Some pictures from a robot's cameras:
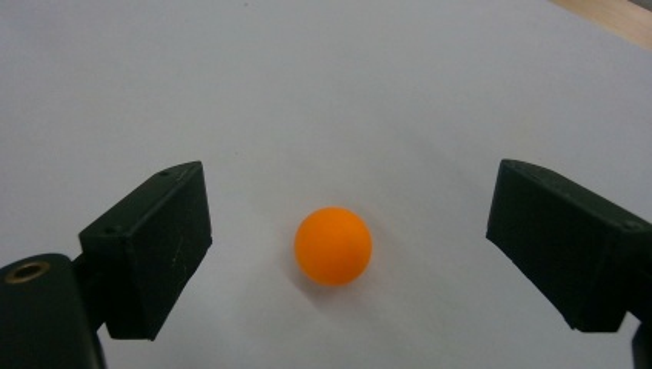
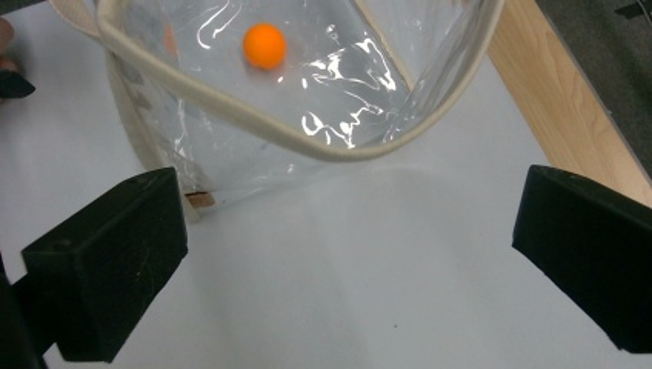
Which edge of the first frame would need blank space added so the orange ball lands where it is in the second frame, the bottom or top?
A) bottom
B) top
A

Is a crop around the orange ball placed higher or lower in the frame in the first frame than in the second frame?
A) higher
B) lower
B

